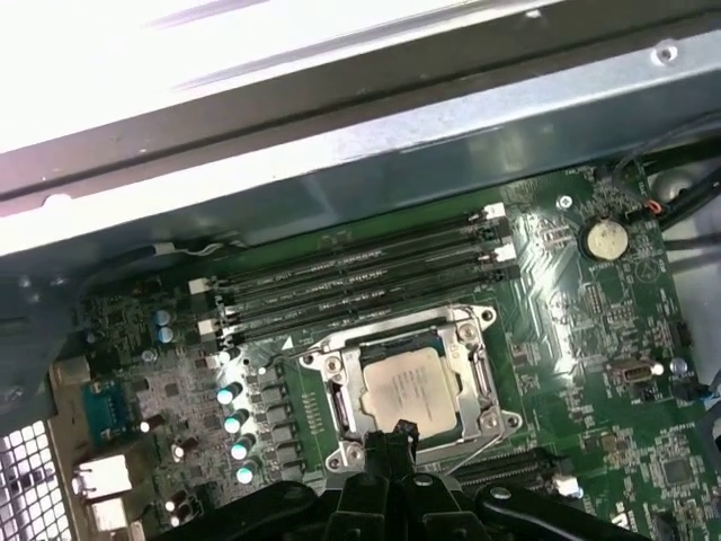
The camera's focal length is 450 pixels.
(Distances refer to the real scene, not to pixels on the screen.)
Input: Distance between the spot at pixel <512, 25> and the spot at pixel <559, 321> please
A rough figure will do. Don't use digits.
Output: eighteen centimetres
Input: What's the length of the vector from the spot at pixel <277, 265> to the spot at pixel <326, 97>? A rough figure will do. Don't use digits.
Output: sixteen centimetres
Input: what depth is the spot at pixel <512, 25> at
A rough figure will do. Don't use digits.
Output: eight centimetres
Input: Can you tell if the spot at pixel <277, 265> is closer to the camera than the spot at pixel <326, 97>? (Y/N)
Output: N
